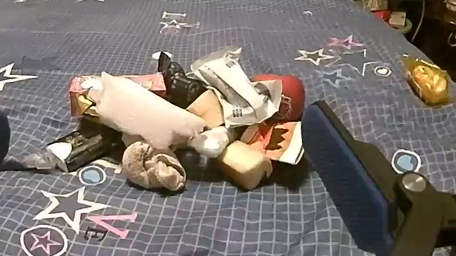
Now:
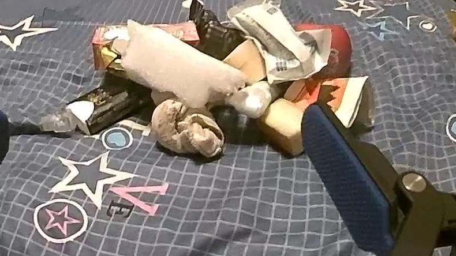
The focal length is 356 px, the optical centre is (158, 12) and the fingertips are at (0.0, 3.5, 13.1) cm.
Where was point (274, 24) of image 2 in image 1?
[232, 76]
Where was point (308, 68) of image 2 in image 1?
[261, 115]
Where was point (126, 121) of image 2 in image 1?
[100, 160]
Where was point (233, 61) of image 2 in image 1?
[195, 109]
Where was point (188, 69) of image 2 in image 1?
[154, 116]
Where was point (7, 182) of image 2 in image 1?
out of view
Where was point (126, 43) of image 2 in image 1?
[100, 93]
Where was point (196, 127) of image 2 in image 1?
[161, 165]
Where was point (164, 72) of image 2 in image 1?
[133, 119]
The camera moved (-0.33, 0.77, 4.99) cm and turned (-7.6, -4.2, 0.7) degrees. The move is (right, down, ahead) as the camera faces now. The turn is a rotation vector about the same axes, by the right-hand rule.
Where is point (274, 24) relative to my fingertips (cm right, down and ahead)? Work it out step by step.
Same point in image 1: (232, 76)
Lens distortion: too large to triangulate
Depth by eye ≈ 35.6 cm
Right of the camera ≈ 12.1 cm
Down from the camera ≈ 1.2 cm
Offset = (right, down, depth) - fingertips = (12.1, 1.2, 35.6) - (0.0, 3.5, 13.1) = (12.1, -2.3, 22.5) cm
Would closing now pinch that exact spot? no
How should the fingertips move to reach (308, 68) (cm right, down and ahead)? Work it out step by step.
Same point in image 1: (261, 115)
Lens distortion: too large to triangulate
Depth by eye ≈ 31.1 cm
Right of the camera ≈ 14.2 cm
Down from the camera ≈ 5.3 cm
Offset = (right, down, depth) - fingertips = (14.2, 5.3, 31.1) - (0.0, 3.5, 13.1) = (14.2, 1.8, 18.0) cm
Would closing now pinch that exact spot? no
